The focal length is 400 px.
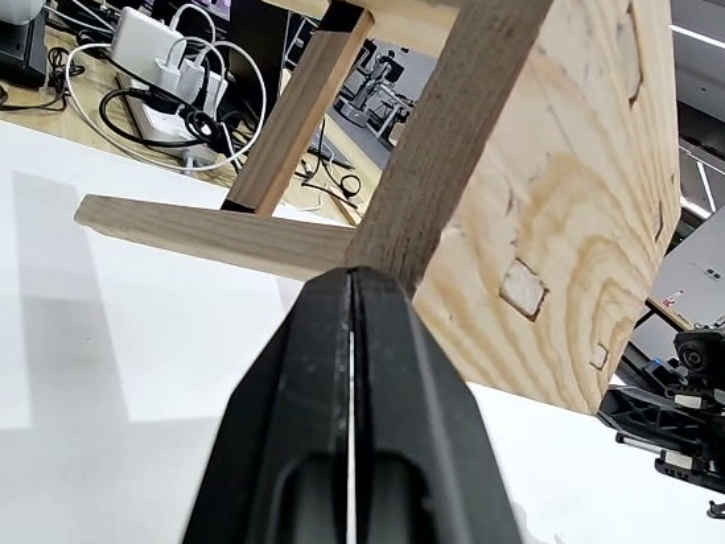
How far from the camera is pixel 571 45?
11.6cm

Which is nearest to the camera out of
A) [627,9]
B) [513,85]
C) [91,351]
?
[513,85]

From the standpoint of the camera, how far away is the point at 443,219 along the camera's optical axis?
0.102 meters

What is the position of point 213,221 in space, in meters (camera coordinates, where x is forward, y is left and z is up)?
(0.169, 0.064, 0.022)

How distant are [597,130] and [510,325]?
76mm

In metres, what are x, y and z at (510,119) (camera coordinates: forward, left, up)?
(0.107, -0.039, 0.041)

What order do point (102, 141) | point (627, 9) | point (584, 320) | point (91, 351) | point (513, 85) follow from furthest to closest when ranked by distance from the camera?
1. point (102, 141)
2. point (91, 351)
3. point (584, 320)
4. point (627, 9)
5. point (513, 85)

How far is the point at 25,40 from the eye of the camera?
440 millimetres

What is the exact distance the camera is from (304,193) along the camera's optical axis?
0.669m

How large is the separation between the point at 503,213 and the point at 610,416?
0.680 feet

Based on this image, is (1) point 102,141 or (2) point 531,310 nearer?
(2) point 531,310

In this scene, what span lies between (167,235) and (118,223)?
44 millimetres

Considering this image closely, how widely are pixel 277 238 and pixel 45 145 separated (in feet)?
1.142

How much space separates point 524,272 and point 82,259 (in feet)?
0.961

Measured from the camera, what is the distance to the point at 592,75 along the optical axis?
0.129 meters

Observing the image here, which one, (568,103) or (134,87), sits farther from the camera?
(134,87)

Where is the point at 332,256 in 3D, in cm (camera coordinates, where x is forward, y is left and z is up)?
(12.4, 1.0, 0.5)

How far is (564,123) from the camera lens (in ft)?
0.410

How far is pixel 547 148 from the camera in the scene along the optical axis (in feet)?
0.401

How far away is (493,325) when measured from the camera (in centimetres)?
12.6

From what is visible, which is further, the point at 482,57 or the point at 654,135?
the point at 654,135

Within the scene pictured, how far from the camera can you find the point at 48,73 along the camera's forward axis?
46.2 centimetres

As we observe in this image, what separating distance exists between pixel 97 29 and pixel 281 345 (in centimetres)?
78.5
